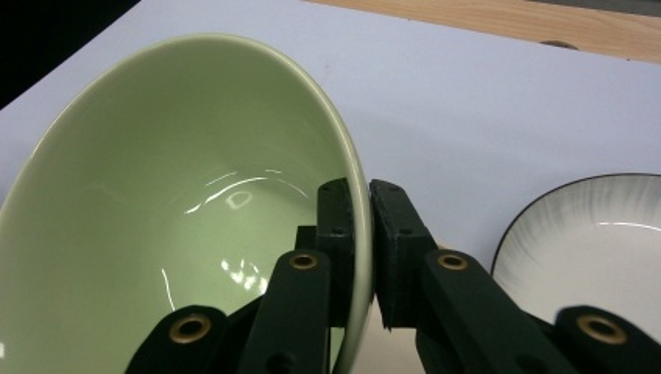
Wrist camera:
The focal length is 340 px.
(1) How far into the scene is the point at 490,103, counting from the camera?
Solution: 286 mm.
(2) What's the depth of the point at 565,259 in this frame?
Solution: 203 mm.
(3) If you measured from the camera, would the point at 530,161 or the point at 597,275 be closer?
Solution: The point at 597,275.
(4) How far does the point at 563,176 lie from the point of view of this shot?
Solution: 240 mm.
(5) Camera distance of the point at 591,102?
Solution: 268 mm.
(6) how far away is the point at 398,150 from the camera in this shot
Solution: 278 mm.
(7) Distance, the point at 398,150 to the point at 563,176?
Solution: 119 mm.
